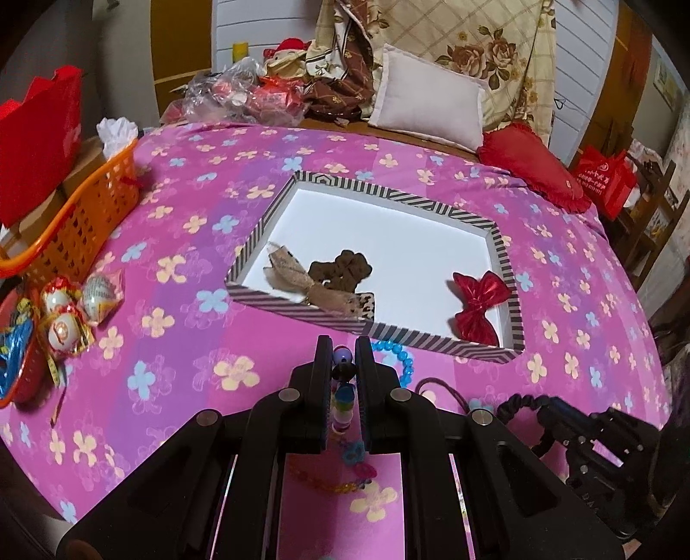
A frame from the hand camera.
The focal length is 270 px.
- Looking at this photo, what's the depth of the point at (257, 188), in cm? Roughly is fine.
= 41
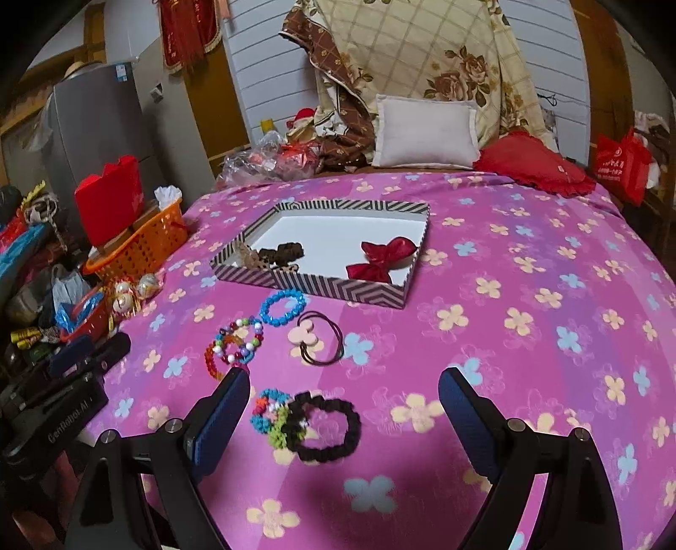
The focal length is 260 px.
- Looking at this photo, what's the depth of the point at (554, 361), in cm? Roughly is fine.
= 20
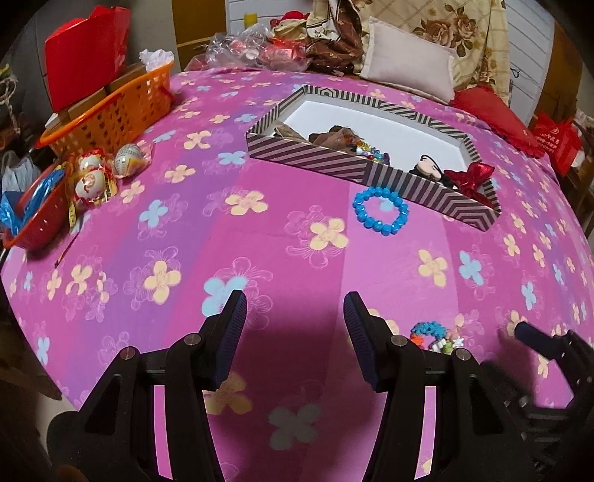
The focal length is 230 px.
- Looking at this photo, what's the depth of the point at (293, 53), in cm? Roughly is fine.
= 64
